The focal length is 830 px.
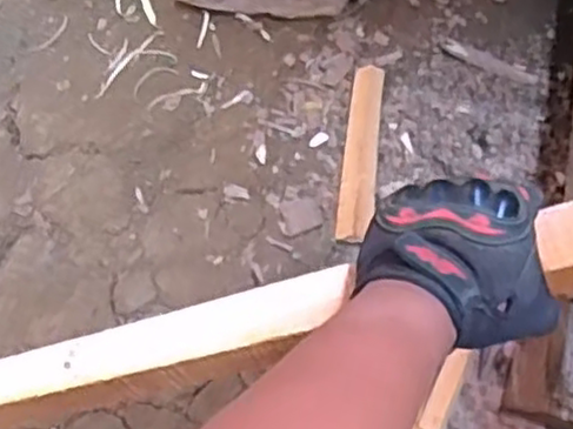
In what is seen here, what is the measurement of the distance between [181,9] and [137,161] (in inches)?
6.93

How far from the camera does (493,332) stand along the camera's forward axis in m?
0.45

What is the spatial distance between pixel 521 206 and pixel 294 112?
1.224 ft

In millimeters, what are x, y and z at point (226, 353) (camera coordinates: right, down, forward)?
(-37, 85, 510)

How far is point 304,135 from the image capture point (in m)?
0.81

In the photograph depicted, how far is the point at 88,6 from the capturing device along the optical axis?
0.87m

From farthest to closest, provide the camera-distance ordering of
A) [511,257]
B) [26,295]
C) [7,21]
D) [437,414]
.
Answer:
[7,21]
[26,295]
[437,414]
[511,257]

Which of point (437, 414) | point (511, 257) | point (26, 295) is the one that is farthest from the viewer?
point (26, 295)

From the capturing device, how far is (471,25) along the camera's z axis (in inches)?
33.16

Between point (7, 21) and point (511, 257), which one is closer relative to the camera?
point (511, 257)

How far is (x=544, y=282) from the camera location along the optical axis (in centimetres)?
48.3

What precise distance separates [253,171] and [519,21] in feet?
1.04

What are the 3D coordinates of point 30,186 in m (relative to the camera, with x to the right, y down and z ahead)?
(-0.249, -0.028, 0.806)

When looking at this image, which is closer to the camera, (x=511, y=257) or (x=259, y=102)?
(x=511, y=257)

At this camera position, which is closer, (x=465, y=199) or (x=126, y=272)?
(x=465, y=199)

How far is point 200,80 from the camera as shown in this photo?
840 mm

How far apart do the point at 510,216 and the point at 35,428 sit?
45.9 cm

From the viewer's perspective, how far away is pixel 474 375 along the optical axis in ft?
2.40

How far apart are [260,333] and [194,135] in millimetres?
351

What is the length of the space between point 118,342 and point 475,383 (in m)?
0.34

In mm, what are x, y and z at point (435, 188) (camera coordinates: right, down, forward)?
(90, -16, 496)

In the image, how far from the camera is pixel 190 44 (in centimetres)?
85.4

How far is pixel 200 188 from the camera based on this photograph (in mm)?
795
